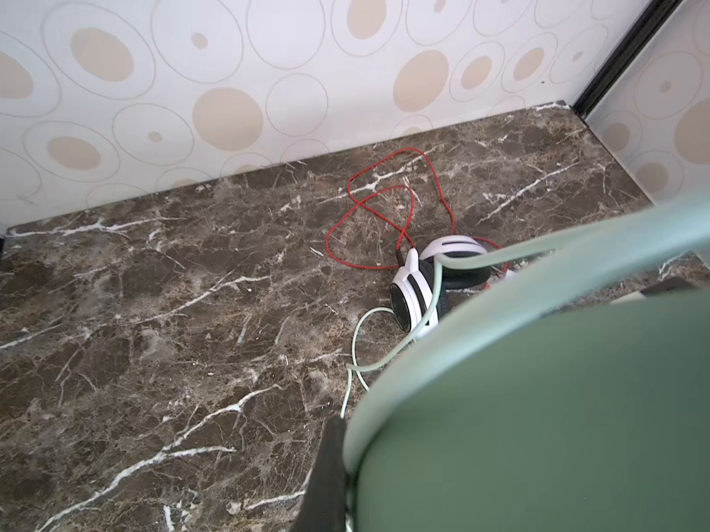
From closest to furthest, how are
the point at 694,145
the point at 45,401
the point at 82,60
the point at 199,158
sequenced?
the point at 82,60 < the point at 45,401 < the point at 199,158 < the point at 694,145

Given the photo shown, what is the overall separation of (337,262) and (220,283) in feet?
0.601

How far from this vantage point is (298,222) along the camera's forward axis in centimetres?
51.2

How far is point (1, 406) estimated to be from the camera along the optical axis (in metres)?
0.382

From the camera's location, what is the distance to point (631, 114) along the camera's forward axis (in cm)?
62.4

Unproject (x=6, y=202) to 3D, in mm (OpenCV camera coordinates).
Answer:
(-539, -92, 458)

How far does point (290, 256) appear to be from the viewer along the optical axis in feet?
1.594

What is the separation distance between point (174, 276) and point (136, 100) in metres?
0.234

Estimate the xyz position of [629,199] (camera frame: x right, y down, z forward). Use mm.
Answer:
(517, -117, 564)

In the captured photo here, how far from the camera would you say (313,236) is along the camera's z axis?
0.503 m

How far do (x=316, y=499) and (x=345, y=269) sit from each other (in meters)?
0.422

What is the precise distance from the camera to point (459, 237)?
0.408 metres

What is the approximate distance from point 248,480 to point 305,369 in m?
0.137

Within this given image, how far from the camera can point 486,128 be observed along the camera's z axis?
0.627 metres

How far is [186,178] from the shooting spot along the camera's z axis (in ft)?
1.740

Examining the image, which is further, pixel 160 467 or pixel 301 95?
pixel 301 95

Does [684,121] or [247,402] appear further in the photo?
[684,121]

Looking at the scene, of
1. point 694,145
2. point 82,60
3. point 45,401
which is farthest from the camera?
point 694,145

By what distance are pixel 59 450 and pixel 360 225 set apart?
19.28 inches

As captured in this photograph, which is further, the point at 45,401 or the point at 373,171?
the point at 373,171

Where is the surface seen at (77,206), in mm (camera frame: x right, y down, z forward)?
(-472, -94, 505)

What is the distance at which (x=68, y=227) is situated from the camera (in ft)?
1.610

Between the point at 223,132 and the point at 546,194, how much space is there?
1.913 ft
